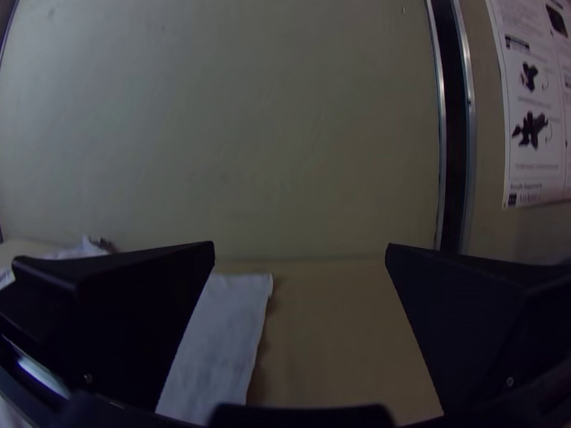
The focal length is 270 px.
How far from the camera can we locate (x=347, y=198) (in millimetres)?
576

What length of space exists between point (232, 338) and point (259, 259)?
278 millimetres

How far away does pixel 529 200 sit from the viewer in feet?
1.851

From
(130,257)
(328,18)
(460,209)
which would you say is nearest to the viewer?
(130,257)

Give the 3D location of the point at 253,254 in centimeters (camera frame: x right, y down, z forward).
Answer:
(-7.1, 9.0, 60.2)

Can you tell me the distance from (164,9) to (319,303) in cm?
73.5

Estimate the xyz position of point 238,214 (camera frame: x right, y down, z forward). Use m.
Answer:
(-0.102, 0.002, 0.584)

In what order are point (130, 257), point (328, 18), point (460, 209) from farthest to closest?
point (460, 209)
point (328, 18)
point (130, 257)

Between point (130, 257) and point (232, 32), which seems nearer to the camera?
point (130, 257)

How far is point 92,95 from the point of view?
527 millimetres

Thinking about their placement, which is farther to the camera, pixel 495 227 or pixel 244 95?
pixel 495 227

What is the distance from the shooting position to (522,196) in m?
0.562

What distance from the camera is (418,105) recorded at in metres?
0.532

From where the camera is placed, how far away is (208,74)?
20.59 inches

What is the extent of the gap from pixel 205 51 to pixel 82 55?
0.393 metres

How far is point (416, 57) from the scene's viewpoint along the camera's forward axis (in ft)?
1.662

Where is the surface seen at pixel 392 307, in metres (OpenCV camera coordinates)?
(0.164, 0.150, 0.388)

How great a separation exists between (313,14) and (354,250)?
1.800ft

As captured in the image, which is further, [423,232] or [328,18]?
[423,232]

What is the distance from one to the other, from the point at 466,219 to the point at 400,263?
628 mm

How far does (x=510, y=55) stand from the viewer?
0.463 meters

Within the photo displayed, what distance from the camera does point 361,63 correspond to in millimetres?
515

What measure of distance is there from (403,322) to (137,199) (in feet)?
1.958
